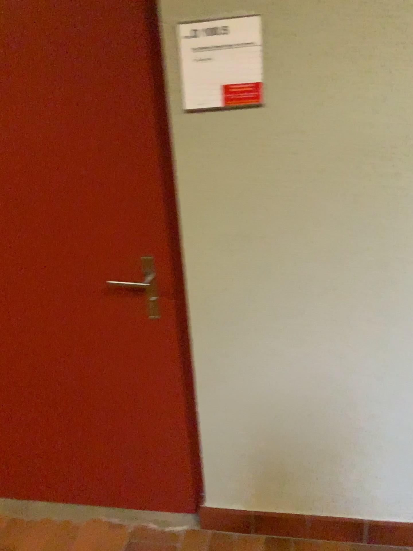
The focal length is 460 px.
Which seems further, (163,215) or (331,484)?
(331,484)

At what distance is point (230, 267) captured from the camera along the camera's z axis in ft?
4.55

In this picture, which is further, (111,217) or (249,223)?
(111,217)

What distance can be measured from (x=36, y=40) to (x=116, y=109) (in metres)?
0.29

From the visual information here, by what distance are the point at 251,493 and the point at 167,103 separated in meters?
1.37

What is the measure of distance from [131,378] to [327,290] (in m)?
0.76

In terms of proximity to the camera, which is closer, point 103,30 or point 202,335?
point 103,30

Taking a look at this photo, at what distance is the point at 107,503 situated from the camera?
188 centimetres

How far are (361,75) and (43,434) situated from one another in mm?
1680

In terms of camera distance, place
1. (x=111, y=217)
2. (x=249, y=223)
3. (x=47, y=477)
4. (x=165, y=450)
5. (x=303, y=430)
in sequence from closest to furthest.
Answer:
1. (x=249, y=223)
2. (x=111, y=217)
3. (x=303, y=430)
4. (x=165, y=450)
5. (x=47, y=477)

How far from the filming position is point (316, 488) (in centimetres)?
161

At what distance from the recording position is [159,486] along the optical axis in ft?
5.90

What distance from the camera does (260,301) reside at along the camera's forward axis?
4.61ft

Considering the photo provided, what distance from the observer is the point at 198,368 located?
156 cm

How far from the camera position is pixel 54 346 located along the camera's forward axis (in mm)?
1649

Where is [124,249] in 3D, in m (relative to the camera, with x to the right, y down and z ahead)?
(-0.26, -0.06, 1.46)

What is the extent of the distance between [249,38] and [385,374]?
1042mm

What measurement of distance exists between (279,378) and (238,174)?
67cm

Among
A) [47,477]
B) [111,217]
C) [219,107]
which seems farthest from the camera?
[47,477]

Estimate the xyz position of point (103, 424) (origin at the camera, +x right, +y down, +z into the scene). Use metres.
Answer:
(-0.39, 0.59, 1.73)

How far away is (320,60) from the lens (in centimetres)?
114

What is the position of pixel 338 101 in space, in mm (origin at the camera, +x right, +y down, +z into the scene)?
(338, -431, 1170)

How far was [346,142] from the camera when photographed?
3.94 feet
